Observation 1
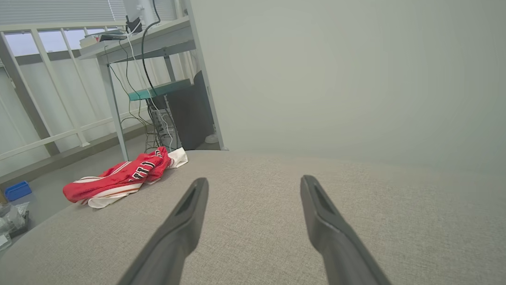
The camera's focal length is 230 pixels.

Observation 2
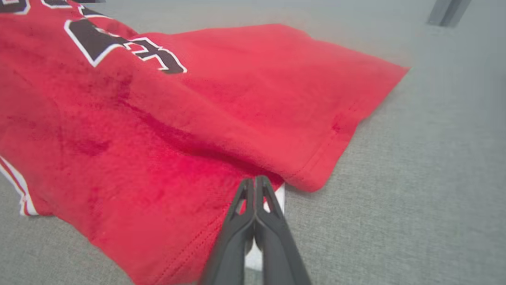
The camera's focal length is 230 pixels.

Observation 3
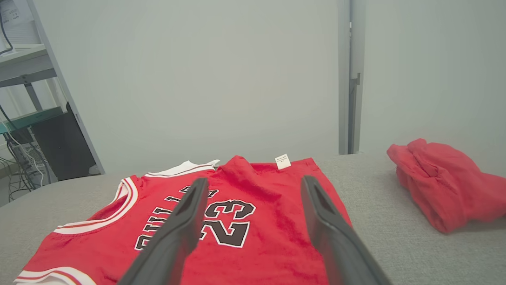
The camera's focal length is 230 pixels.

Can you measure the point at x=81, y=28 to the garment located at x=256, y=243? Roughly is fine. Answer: distance from the point at x=81, y=28 to the garment located at x=256, y=243 is roughly 3 feet
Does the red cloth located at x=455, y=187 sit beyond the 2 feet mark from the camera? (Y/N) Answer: N
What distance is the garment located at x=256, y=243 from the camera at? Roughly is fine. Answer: In camera coordinates, the garment located at x=256, y=243 has a depth of 1 foot.
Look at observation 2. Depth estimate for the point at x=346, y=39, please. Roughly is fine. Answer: The camera sees the point at x=346, y=39 at a depth of 1 foot.
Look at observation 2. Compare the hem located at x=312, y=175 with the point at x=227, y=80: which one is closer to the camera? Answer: Between the hem located at x=312, y=175 and the point at x=227, y=80, the one that comes first in depth is the hem located at x=312, y=175.
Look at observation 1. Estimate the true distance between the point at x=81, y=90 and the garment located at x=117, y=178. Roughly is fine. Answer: Taking depth into account, the point at x=81, y=90 and the garment located at x=117, y=178 are 7 feet apart.
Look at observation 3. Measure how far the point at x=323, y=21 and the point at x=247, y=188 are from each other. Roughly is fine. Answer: The segment joining the point at x=323, y=21 and the point at x=247, y=188 has a length of 2 feet.
